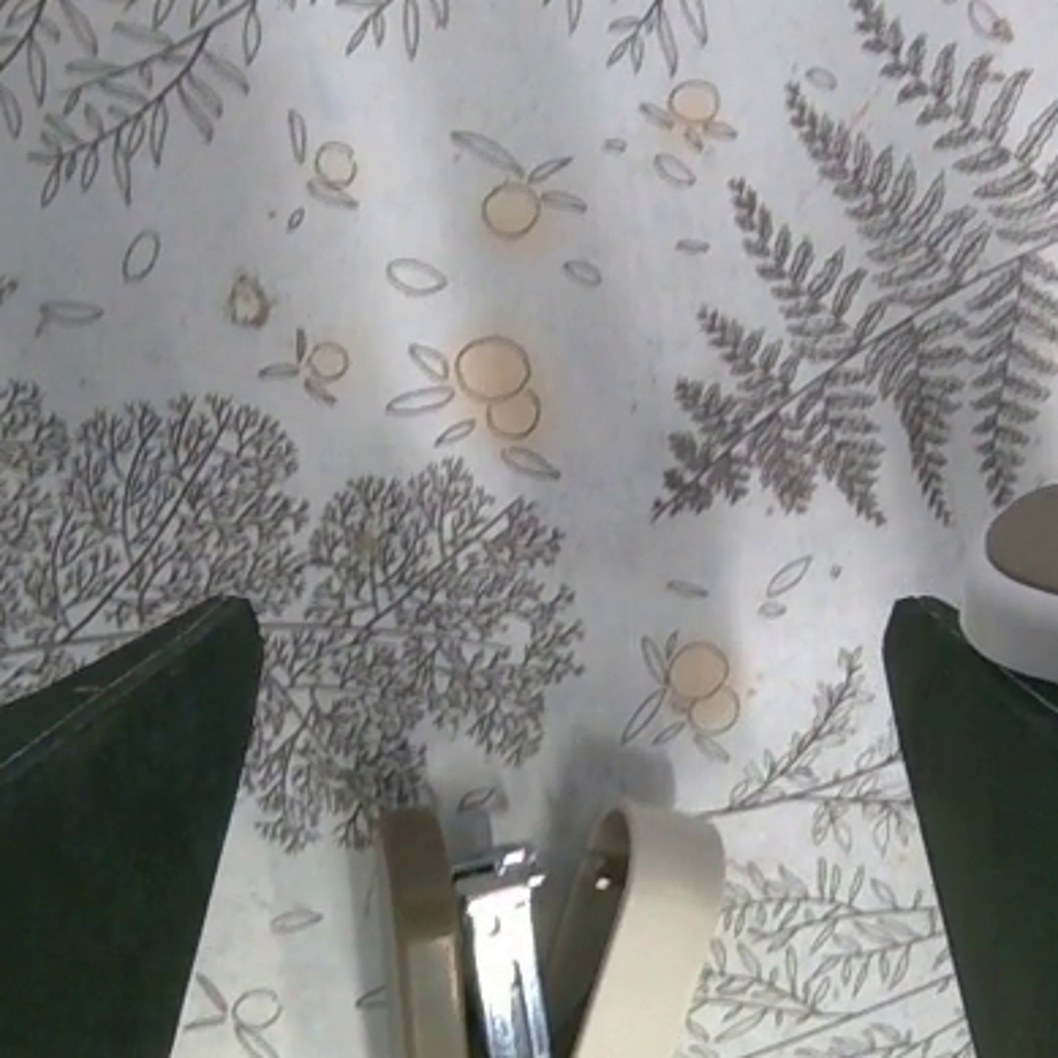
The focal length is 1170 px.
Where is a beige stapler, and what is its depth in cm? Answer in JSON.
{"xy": [529, 1021], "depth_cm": 16.7}
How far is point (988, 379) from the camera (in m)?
0.202
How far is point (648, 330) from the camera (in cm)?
18.5
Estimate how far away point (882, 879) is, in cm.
20.6
